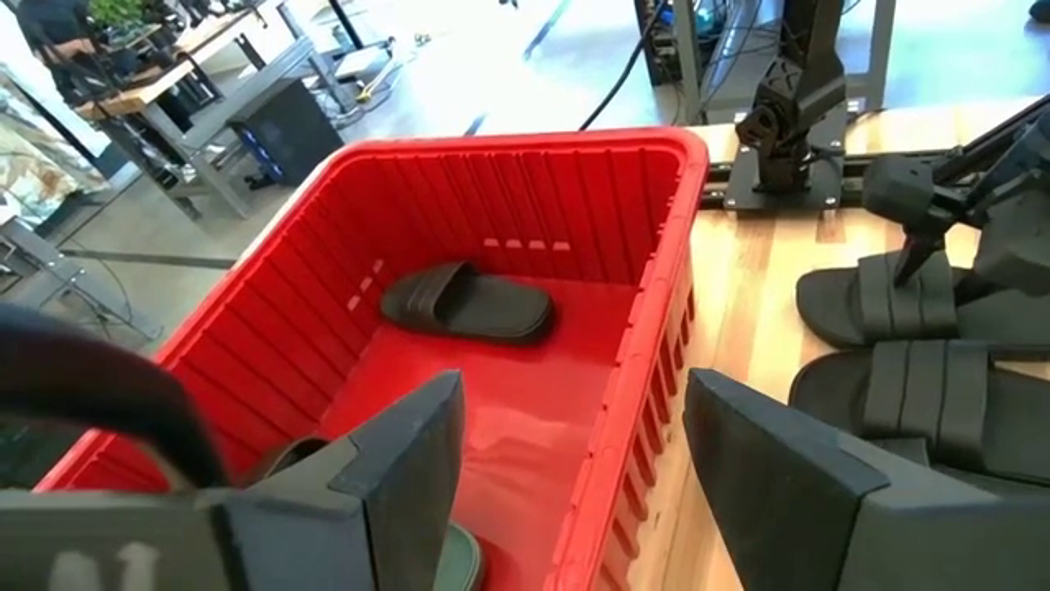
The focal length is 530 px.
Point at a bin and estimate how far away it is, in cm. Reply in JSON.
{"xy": [563, 207], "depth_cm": 57.4}
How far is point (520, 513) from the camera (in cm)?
50.2
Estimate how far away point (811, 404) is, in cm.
45.3
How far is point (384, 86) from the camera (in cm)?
400.2
